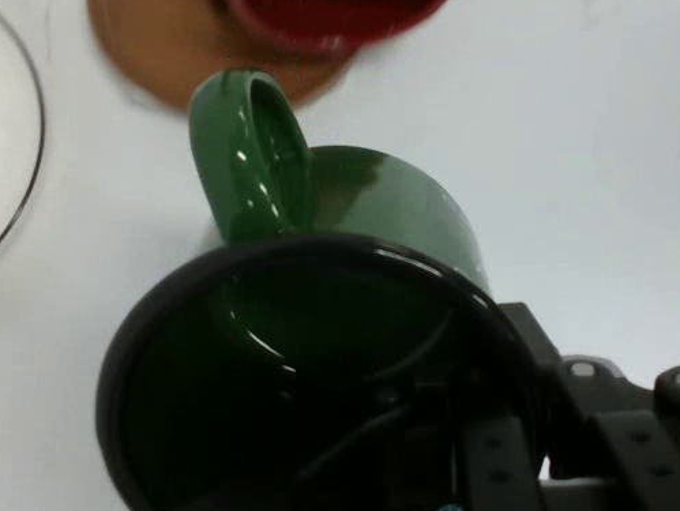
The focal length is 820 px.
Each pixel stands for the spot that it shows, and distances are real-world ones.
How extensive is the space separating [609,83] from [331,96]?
0.134 meters

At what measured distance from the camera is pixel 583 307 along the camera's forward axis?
14.51 inches

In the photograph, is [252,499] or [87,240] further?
[87,240]

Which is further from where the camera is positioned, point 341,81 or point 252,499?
point 341,81

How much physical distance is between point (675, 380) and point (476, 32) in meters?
0.291

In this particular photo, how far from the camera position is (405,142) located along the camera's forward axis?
391 millimetres

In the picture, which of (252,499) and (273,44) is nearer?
(252,499)

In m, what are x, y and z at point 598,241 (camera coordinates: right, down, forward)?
(0.119, -0.006, 0.376)

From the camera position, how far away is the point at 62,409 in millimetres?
366

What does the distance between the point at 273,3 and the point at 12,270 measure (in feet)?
0.553

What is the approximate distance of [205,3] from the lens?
40.4cm

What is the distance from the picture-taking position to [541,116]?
392mm

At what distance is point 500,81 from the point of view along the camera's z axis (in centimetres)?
39.7

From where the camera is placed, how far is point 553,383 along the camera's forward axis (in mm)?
151

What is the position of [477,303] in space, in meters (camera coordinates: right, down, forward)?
(0.025, 0.009, 0.150)

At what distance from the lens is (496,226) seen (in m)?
0.379

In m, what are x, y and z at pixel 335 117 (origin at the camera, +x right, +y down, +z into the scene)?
(-0.002, -0.066, 0.396)

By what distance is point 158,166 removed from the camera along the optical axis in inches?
15.43

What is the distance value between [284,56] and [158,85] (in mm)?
61

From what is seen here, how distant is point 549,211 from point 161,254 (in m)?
0.180

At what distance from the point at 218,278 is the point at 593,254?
0.267m
